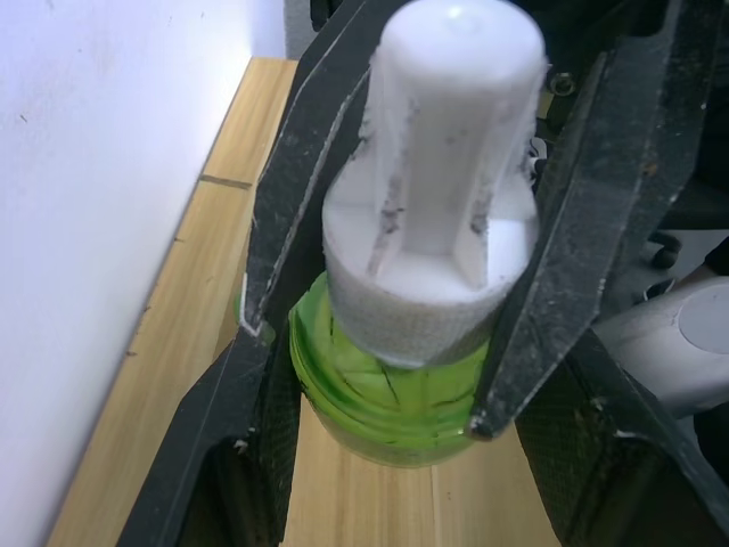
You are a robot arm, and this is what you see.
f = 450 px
distance from the liquid bottle at 388,398 to the spot at pixel 433,345 is roughly 0.016 m
Going straight from the spot at pixel 67,466 to the spot at pixel 195,390 covers 0.248 m.
The actual distance between the spot at pixel 78,508 and the spot at pixel 38,170 is close to 0.180 m.
Seen from the camera, of the liquid bottle at 388,398 and the spot at pixel 67,466 the further one is the spot at pixel 67,466.
From the viewpoint of this photo, the spot at pixel 34,441 is 0.224 m away.
